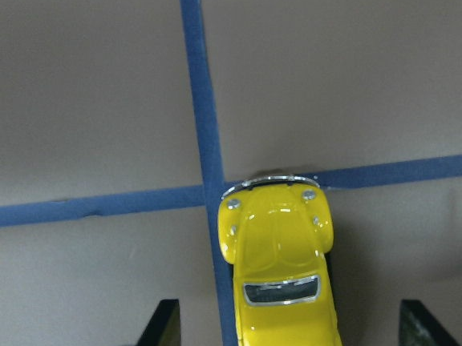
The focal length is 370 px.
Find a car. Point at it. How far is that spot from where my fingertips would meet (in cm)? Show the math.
Where the fingertips would meet: at (287, 309), depth ≈ 16.0 cm
Car: at (275, 228), depth ≈ 14.8 cm
Ahead = object depth − fingertip depth = 14.8 − 16.0 = -1.2 cm
Right of the fingertips ≈ -0.6 cm
Down from the fingertips ≈ -3.6 cm
Total distance = √(ahead² + right² + down²) = √((-1.2)² + (-0.6)² + (-3.6)²) = 3.8 cm
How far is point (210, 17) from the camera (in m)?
0.17
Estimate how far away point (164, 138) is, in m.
0.17
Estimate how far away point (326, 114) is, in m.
0.17
